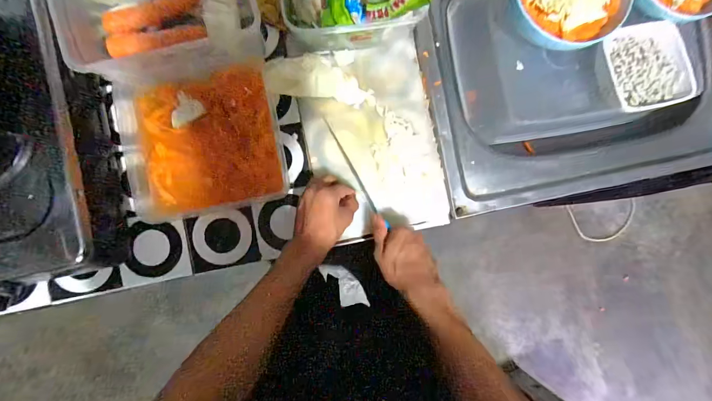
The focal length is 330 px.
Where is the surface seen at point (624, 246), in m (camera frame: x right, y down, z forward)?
(1.073, 0.184, 1.317)

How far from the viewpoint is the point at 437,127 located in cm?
50.6

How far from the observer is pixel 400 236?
0.448 meters

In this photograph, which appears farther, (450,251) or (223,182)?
(450,251)

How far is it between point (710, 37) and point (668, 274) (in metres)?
1.259

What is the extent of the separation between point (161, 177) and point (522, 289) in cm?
133.2

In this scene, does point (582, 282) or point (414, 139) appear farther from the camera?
point (582, 282)

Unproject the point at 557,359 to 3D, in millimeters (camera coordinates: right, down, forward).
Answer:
(818, 647, 1342)

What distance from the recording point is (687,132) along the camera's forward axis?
0.558m

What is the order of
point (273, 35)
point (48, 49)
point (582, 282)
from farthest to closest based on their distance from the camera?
point (582, 282) > point (273, 35) > point (48, 49)

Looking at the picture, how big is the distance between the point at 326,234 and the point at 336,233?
0.51 inches

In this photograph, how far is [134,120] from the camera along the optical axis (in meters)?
0.445

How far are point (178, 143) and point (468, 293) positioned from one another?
124.2 centimetres

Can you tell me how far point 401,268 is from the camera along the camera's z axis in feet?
1.377

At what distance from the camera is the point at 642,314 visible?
4.367ft

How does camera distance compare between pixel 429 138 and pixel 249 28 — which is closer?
pixel 249 28

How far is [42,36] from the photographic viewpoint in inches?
14.67

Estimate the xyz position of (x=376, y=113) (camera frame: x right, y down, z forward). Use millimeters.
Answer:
(31, -133, 507)

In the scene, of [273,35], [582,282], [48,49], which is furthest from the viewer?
[582,282]

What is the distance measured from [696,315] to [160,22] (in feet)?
6.726

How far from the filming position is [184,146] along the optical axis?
459 mm

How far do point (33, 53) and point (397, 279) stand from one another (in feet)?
1.634

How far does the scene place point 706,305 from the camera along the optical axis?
4.358 feet
